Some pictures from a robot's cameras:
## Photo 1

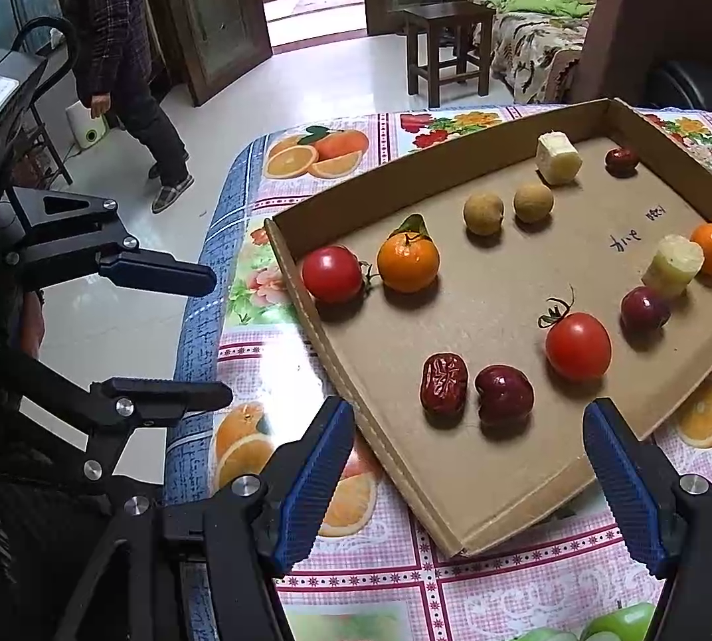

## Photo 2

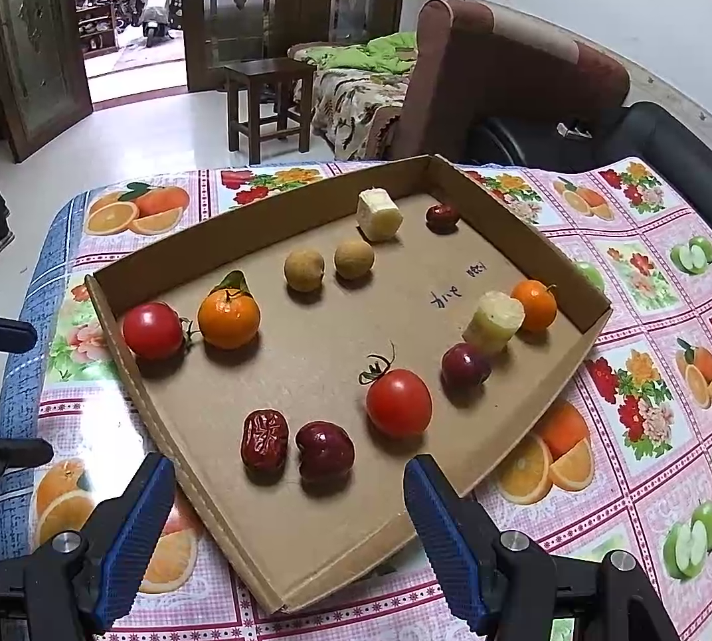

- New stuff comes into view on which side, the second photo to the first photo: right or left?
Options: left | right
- left
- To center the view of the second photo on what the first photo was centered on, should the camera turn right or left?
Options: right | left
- left
